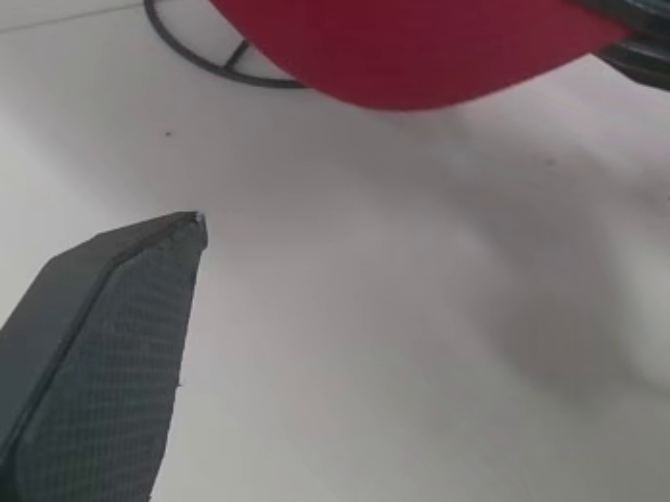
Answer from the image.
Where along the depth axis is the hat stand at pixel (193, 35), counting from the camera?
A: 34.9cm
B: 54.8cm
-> A
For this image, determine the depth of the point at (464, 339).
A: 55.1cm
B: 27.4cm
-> B
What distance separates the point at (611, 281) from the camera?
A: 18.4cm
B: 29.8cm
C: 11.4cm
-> B
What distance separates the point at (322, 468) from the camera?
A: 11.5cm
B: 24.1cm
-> B
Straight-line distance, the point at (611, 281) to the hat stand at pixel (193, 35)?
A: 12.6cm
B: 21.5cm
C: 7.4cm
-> B
